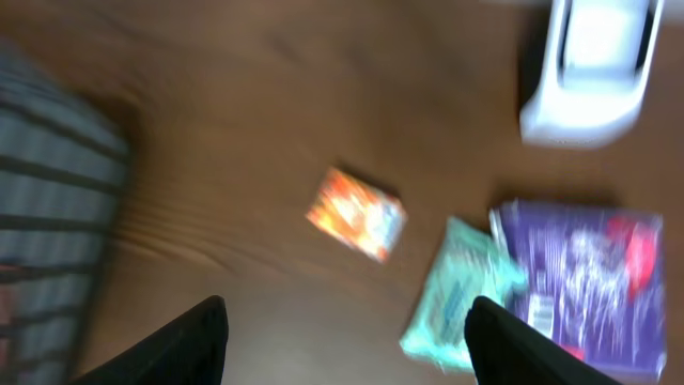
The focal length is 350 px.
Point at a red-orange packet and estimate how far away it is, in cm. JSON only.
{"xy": [355, 212], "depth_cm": 31.6}
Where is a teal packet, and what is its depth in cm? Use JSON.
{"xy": [473, 272], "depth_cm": 29.8}
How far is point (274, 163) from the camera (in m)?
0.357
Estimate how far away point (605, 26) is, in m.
0.289
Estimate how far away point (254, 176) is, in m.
0.356
